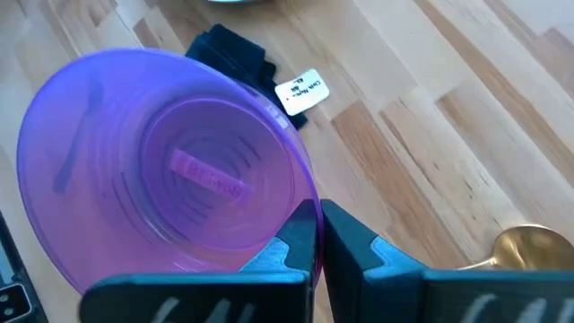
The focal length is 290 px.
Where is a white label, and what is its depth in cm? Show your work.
Pixel: (301, 91)
Opposite edges: (281, 102), (324, 81)
Size in the image = √((324 - 281)² + (102 - 81)²) = 48 px
Actual size ≈ 4.9 cm
Depth = focal length · actual size / size in the image = 290 · 4.9 / 48 = 29.6 cm
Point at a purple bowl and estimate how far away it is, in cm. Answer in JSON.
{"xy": [166, 161], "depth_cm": 12.9}
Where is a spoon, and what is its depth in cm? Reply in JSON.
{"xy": [529, 247], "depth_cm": 25.3}
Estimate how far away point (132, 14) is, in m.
0.363
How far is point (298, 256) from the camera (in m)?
0.065
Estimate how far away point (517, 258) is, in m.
0.255
